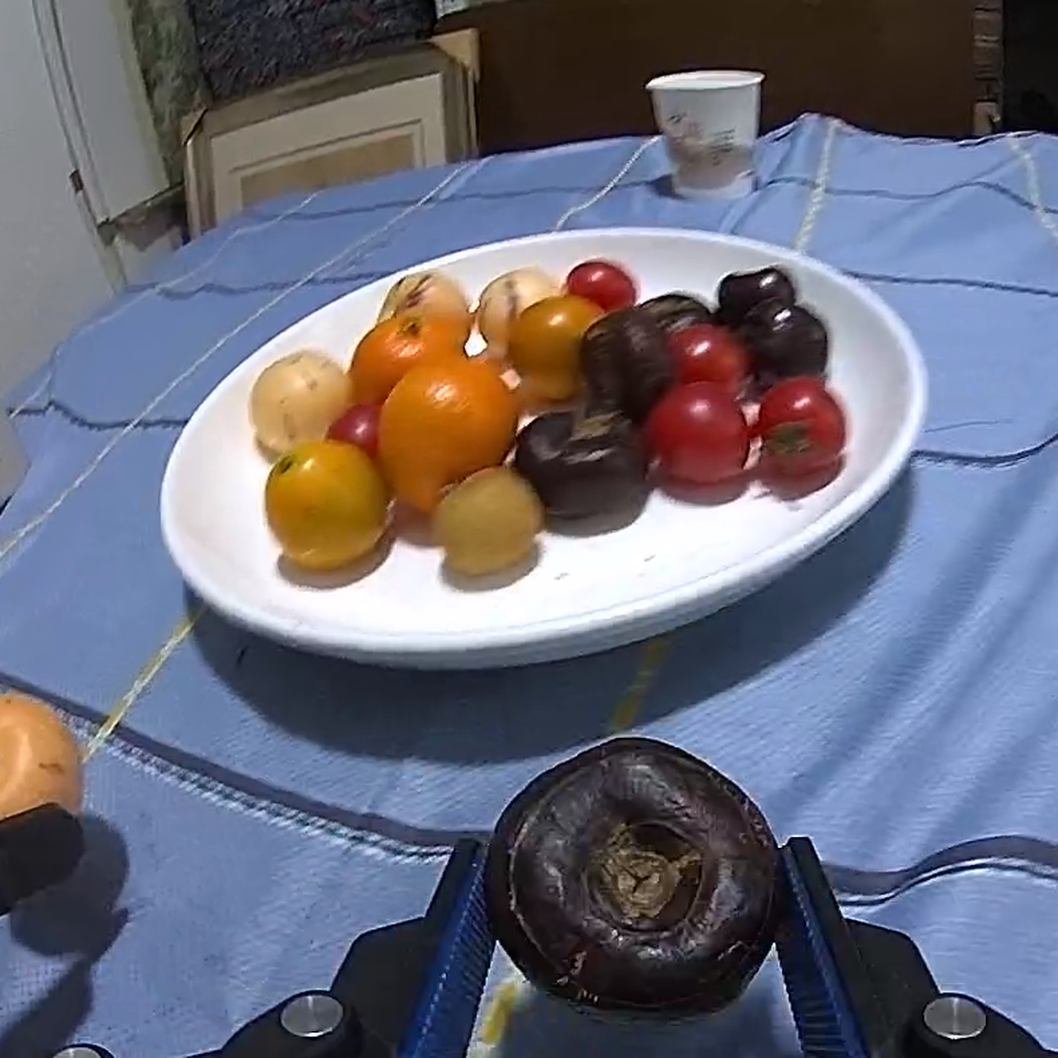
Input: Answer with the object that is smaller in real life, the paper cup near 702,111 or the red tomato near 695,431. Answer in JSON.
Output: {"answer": "red tomato"}
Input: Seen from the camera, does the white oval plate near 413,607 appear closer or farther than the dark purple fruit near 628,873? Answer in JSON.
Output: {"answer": "farther"}
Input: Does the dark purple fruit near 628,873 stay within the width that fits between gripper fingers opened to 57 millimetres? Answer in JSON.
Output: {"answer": true}
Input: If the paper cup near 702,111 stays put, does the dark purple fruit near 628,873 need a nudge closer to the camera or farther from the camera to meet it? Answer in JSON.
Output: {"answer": "farther"}
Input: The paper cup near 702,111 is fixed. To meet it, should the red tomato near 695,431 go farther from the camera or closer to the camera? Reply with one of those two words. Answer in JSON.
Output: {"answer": "farther"}
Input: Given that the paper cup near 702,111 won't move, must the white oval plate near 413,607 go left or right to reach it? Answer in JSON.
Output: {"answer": "right"}
